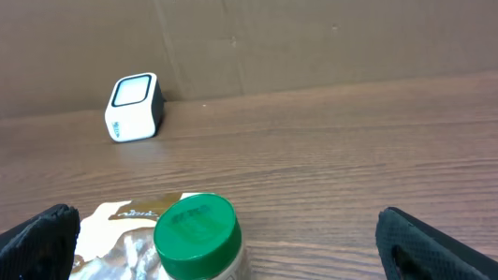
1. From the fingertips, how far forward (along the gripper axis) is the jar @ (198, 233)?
9.3 cm.
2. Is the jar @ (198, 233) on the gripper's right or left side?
Left.
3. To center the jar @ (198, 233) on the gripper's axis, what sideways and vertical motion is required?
2.6 cm to the left, then 10.4 cm down.
